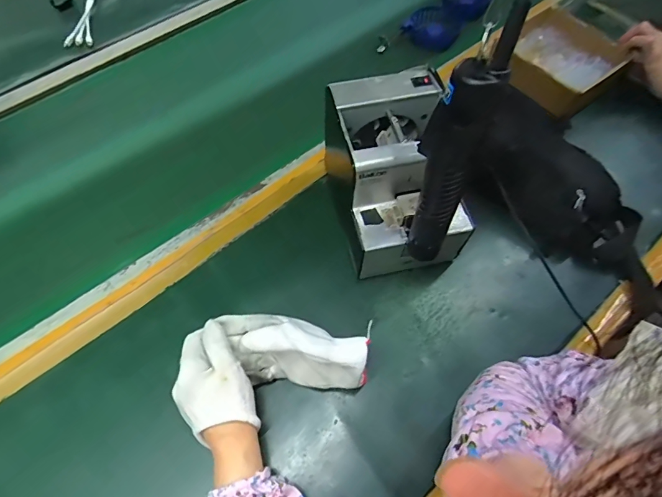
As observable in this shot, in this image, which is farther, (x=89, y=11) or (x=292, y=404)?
(x=89, y=11)

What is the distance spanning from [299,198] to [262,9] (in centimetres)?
33.8

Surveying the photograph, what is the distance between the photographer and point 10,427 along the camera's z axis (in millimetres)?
417

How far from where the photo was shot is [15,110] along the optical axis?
638 mm

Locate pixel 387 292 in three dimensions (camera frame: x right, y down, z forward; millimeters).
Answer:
(67, 53, 484)

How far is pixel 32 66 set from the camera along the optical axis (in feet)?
2.224

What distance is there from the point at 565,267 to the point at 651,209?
0.198m

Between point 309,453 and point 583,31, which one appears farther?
point 583,31

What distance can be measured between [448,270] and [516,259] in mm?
88

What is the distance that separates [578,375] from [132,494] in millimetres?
433

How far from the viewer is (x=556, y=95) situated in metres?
0.597

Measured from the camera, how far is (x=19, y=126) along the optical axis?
63.2 cm

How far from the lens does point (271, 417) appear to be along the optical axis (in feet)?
1.385

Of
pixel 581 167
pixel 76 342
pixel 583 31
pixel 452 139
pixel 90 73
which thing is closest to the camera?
pixel 452 139

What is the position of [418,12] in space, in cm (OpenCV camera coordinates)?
(13.4, -36.6, 63.5)

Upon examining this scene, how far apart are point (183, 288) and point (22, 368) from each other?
0.191 m

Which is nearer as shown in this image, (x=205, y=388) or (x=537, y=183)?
(x=205, y=388)

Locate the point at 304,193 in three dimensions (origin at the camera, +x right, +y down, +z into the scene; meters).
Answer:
(-0.036, -0.073, 0.541)

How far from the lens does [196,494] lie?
39.7cm

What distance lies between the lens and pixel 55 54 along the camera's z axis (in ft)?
2.279

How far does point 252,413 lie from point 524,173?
0.396m

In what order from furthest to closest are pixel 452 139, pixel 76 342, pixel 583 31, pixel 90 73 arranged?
pixel 90 73, pixel 583 31, pixel 76 342, pixel 452 139

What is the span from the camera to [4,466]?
0.403 metres
